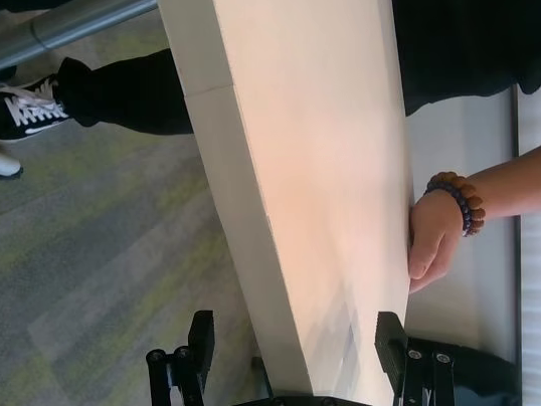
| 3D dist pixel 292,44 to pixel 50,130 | 0.936 m |
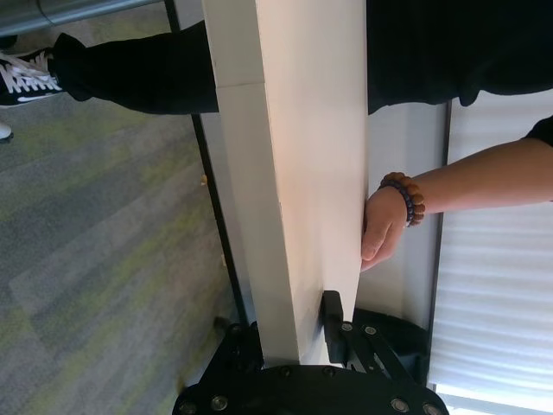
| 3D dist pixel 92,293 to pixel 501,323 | 1.598 m |
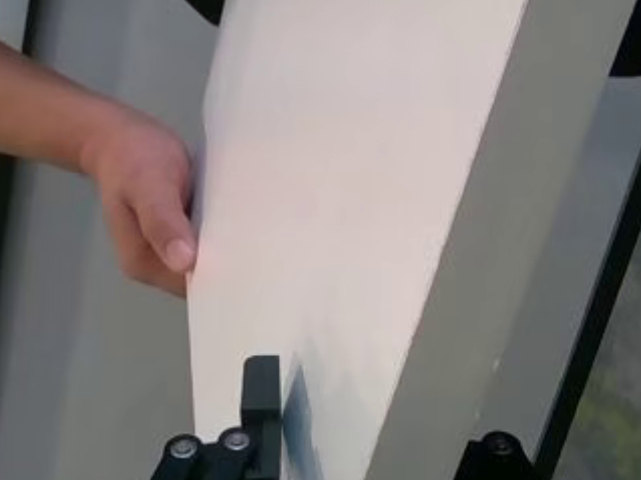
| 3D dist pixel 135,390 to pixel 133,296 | 0.166 m |
